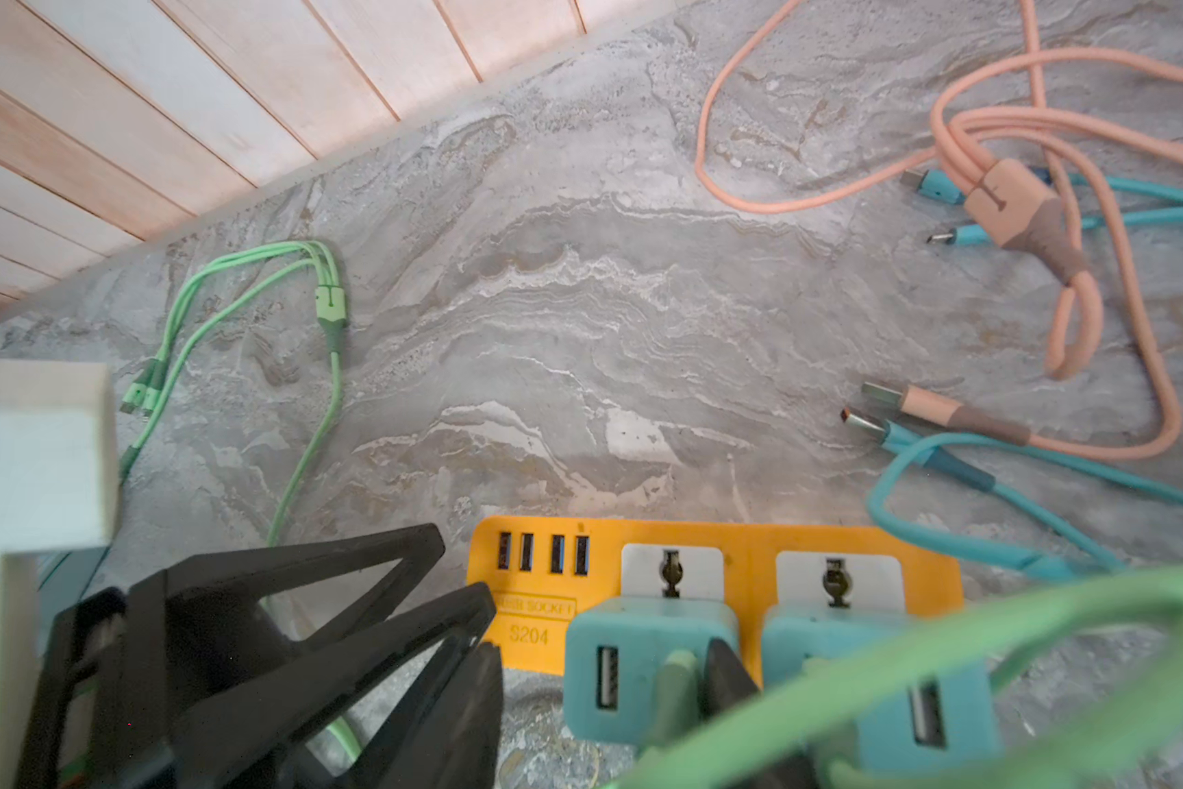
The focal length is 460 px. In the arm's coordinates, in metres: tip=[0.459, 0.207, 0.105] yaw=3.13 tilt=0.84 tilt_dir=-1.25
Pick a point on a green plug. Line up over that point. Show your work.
Green plug: at (675, 676)
Where the gripper would land: (617, 662)
Gap right in the picture ≈ 0.014 m
Gap up in the picture ≈ -0.001 m
Picture right, in the arm's axes = (cos(yaw), sin(yaw)) = (cos(3.13), sin(3.13)) = (-1.000, 0.012)
Picture up, in the arm's axes = (-sin(yaw), cos(yaw)) = (-0.012, -1.000)
Move = gap right * picture right + gap up * picture up = 0.014 * (-1.000, 0.012) + (-0.001) * (-0.012, -1.000) = (-0.014, 0.001) m
Target = tip + move = (0.459, 0.207) + (-0.014, 0.001) = (0.445, 0.208) m
Distance to move = sqrt((-0.014)^2 + 0.001^2) = 0.014 m
Lined up before moving (within 0.02 m)? 0.014 < 0.02, so yes
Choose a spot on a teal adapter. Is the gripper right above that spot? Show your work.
Teal adapter: at (651, 633)
Where the gripper would land: (617, 662)
Gap right in the picture ≈ 0.008 m
Gap up in the picture ≈ 0.005 m
Picture right, in the arm's axes = (cos(yaw), sin(yaw)) = (cos(3.13), sin(3.13)) = (-1.000, 0.012)
Picture up, in the arm's axes = (-sin(yaw), cos(yaw)) = (-0.012, -1.000)
Move = gap right * picture right + gap up * picture up = 0.008 * (-1.000, 0.012) + 0.005 * (-0.012, -1.000) = (-0.008, -0.005) m
Target = tip + move = (0.459, 0.207) + (-0.008, -0.005) = (0.451, 0.202) m
Distance to move = sqrt((-0.008)^2 + (-0.005)^2) = 0.009 m
Lined up (within 0.02 m)? 0.009 < 0.02, so yes
